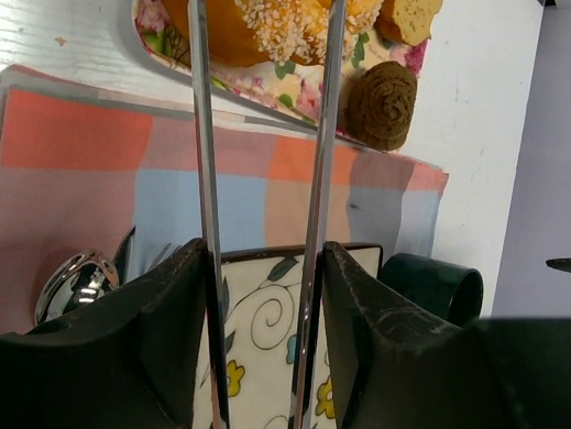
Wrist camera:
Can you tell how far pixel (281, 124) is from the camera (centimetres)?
Estimated at 32.1 centimetres.
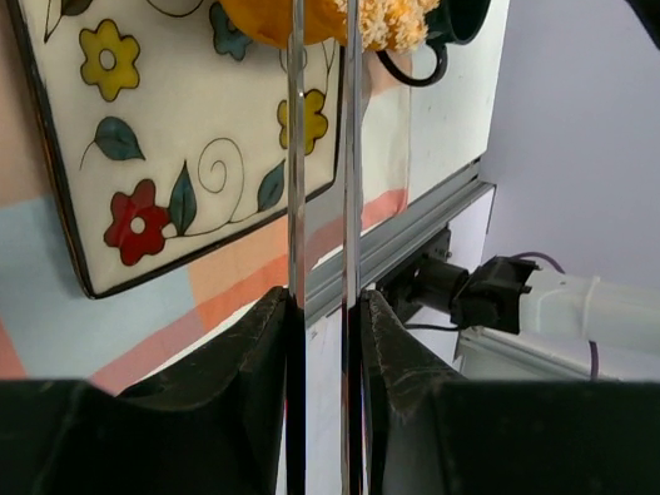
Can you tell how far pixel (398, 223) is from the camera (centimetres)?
Estimated at 57.3 centimetres.
